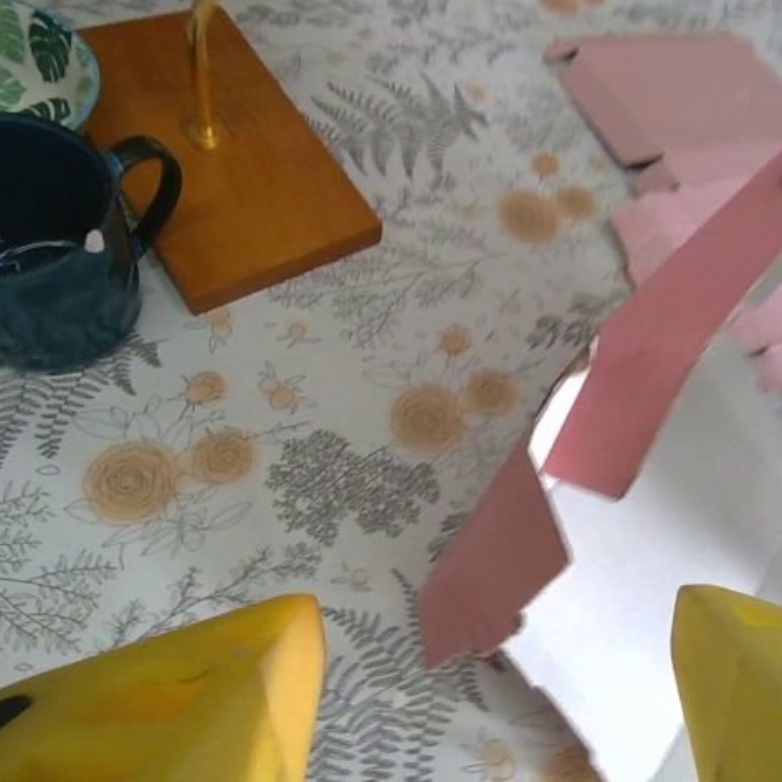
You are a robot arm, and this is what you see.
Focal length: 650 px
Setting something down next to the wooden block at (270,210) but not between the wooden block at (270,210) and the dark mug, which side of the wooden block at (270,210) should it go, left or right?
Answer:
Right.
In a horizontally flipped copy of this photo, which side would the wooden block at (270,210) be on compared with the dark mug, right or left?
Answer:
Left.
